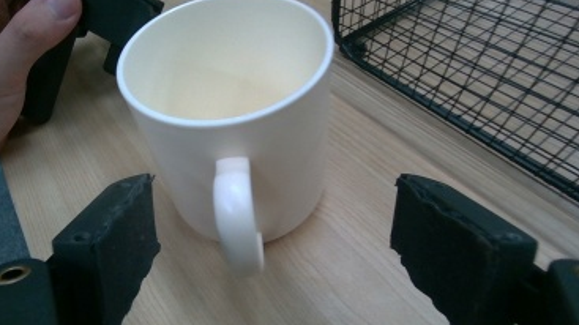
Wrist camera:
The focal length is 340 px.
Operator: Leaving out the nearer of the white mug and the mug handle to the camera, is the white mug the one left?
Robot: Yes
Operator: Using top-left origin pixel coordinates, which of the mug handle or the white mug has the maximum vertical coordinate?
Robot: The mug handle
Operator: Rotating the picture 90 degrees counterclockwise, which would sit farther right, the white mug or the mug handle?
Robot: The mug handle
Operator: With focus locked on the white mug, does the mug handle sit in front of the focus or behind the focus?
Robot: In front of the focus
